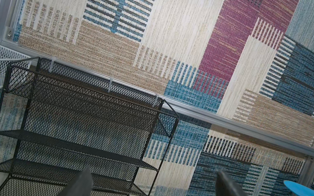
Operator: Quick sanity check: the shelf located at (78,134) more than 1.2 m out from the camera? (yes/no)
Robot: No.
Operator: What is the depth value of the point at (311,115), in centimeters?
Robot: 74.7 cm.
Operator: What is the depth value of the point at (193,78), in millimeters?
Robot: 536 mm.
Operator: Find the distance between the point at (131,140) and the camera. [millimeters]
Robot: 504 mm.
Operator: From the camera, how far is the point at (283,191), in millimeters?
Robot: 807 mm.
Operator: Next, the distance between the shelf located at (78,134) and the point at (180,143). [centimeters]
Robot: 32.7 cm.
